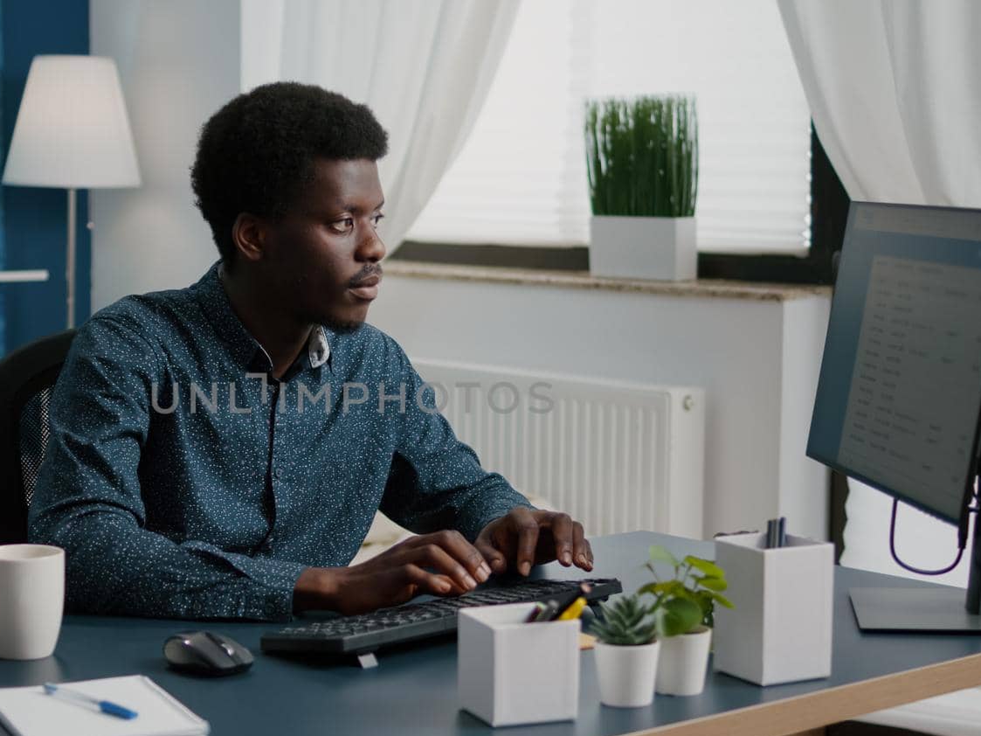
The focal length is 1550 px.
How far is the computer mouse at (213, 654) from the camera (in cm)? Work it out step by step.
Edges: (162, 648), (254, 660)
Real size parallel to the image plane ≈ 8.3 cm
Size in pixels = √((254 - 162)² + (660 - 648)²) = 93 px
Depth = focal length × real size / size in pixels = 1550 × 8.3 / 93 = 138.3 cm
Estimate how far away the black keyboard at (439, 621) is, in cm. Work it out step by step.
Edges: (265, 652), (619, 580)
Real size parallel to the image plane ≈ 34.3 cm
Size in pixels = √((619 - 265)² + (652 - 580)²) = 361 px
Depth = focal length × real size / size in pixels = 1550 × 34.3 / 361 = 147.3 cm
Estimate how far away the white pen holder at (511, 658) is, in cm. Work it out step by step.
Edges: (456, 661), (581, 661)
Real size parallel to the image plane ≈ 10.0 cm
Size in pixels = 581 - 456 = 125 px
Depth = focal length × real size / size in pixels = 1550 × 10.0 / 125 = 124.0 cm
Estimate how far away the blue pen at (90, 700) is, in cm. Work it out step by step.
Edges: (42, 686), (136, 717)
Real size parallel to the image plane ≈ 8.2 cm
Size in pixels = √((136 - 42)² + (717 - 686)²) = 99 px
Depth = focal length × real size / size in pixels = 1550 × 8.2 / 99 = 128.4 cm
